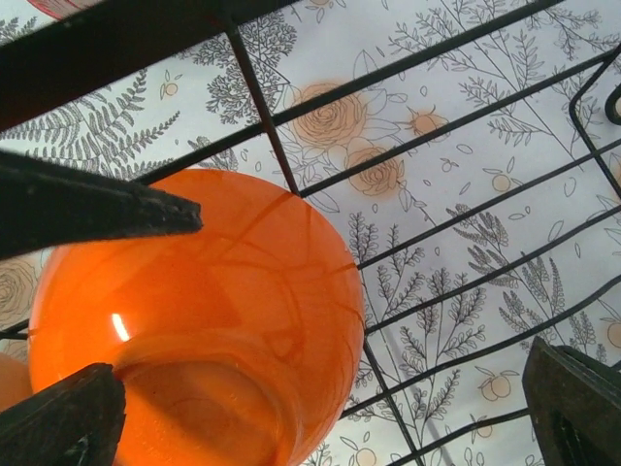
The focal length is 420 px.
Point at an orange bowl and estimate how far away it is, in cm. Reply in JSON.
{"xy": [211, 300], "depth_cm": 10.3}
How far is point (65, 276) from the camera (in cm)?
11.1
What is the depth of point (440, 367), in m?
0.19
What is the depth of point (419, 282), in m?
0.20
